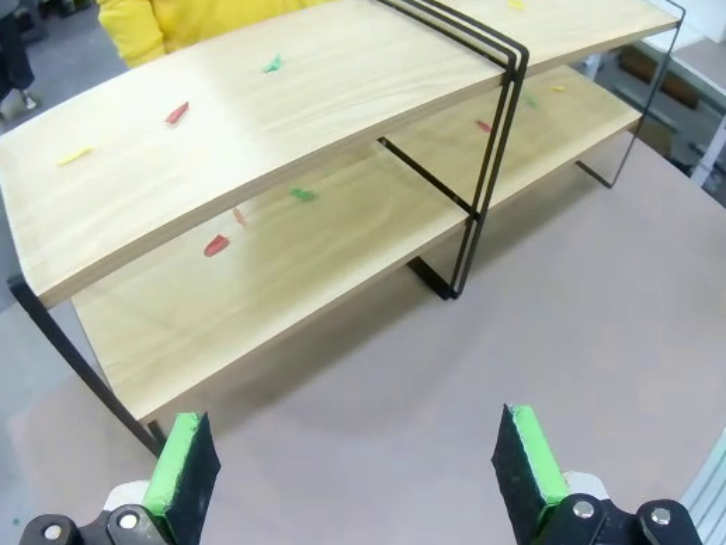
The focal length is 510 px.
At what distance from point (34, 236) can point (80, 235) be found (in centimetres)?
3.6

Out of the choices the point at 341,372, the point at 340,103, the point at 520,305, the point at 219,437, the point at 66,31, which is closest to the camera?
the point at 340,103

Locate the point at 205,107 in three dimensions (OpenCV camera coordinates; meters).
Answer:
(-0.116, -0.124, 0.355)

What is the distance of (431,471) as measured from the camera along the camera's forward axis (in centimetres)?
53.1

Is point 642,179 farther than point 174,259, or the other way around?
point 642,179

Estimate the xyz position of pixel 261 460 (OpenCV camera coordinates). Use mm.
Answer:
(-111, 207, 530)

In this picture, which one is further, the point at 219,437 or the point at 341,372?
the point at 341,372

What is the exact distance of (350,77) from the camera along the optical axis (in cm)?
38.3

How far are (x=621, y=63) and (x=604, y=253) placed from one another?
203.5cm

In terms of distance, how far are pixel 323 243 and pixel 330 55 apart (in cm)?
19.0

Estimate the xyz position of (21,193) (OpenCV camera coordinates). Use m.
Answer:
(-0.239, -0.058, 0.299)

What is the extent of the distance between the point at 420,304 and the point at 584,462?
0.961ft

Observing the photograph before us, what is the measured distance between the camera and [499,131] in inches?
18.19

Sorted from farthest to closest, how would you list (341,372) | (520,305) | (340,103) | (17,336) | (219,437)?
(17,336) > (520,305) > (341,372) > (219,437) > (340,103)

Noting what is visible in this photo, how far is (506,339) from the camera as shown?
2.094 feet

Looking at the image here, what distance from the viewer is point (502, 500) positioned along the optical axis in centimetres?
51.0

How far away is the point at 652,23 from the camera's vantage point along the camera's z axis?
0.53 m

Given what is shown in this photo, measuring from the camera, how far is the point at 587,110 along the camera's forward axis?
69.3 centimetres

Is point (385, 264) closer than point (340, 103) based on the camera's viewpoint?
No

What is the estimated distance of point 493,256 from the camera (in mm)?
720

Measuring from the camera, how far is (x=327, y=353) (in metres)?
0.62

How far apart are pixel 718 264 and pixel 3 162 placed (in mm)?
990

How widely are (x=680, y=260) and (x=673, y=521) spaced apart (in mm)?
808
